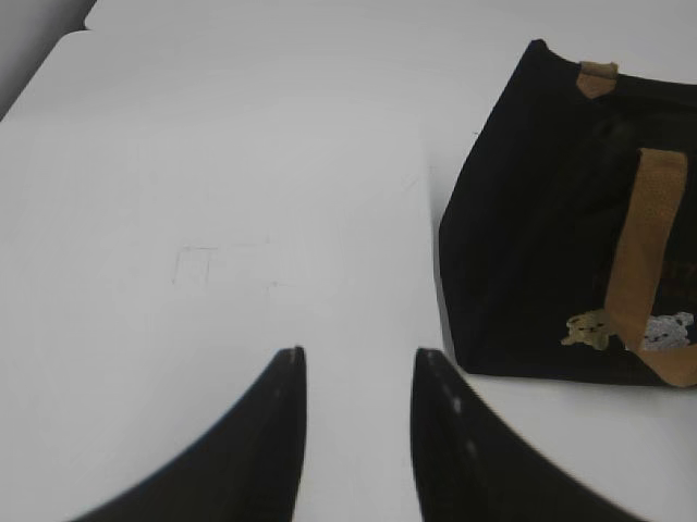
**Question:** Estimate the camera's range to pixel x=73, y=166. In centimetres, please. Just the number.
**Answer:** 38.8

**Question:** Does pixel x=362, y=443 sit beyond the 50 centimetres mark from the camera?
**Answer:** No

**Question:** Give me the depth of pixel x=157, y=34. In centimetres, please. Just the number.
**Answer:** 52.0

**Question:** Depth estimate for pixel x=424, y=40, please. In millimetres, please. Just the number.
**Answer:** 543

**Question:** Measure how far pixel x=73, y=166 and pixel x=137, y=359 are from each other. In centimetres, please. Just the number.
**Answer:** 17.4

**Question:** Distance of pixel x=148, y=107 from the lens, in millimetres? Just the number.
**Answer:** 441

